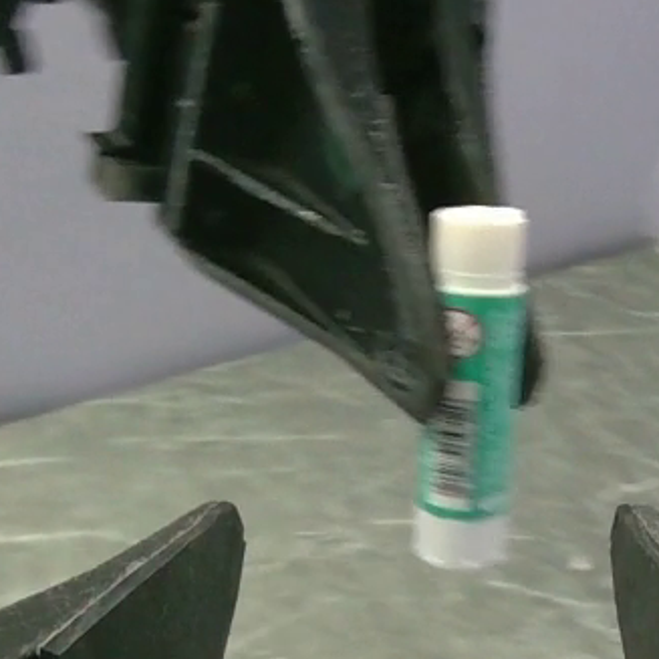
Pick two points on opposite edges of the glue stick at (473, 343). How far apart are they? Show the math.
Actual size ≈ 7.6 cm
Edge pixels: (462, 566), (481, 206)
Size in pixels = sqrt((481 - 462)^2 + (566 - 206)^2) = 361 px
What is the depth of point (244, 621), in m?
0.61
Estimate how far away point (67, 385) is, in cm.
77.6
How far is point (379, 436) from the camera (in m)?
0.73
